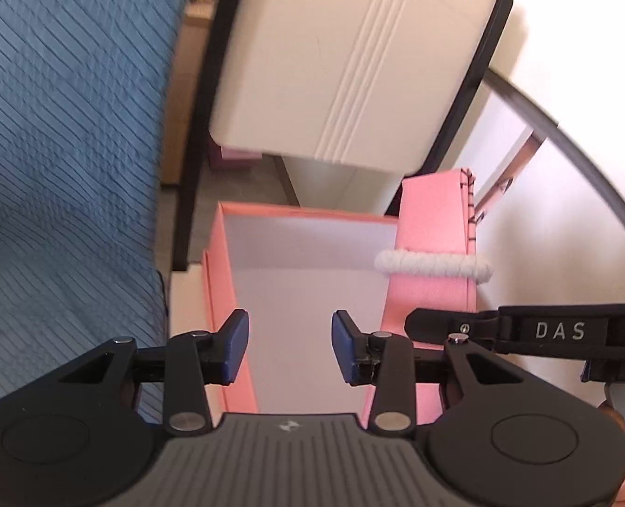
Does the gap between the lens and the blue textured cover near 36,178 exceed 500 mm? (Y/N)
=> N
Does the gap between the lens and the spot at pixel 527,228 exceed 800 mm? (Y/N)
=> N
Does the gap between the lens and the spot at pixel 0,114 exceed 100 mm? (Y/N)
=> Y
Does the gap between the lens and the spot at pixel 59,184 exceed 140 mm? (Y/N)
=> Y
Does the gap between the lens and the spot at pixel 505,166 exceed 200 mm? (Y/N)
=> Y
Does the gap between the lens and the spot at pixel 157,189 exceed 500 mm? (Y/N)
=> N
